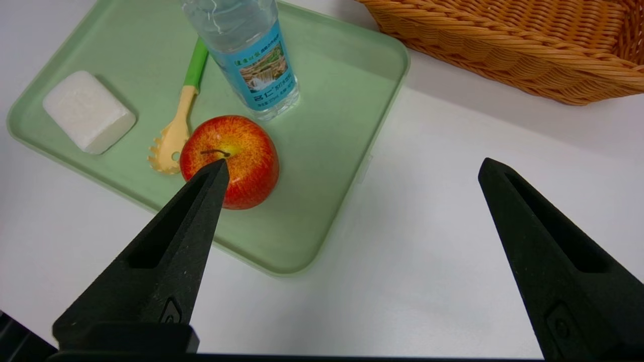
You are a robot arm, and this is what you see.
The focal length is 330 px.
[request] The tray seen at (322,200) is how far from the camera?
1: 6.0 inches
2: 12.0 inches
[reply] 2
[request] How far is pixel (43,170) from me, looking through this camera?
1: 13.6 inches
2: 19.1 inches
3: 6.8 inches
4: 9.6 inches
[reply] 1
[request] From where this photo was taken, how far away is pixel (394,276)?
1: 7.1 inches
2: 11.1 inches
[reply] 2
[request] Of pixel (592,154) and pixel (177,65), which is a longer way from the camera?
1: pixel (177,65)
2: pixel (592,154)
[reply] 1
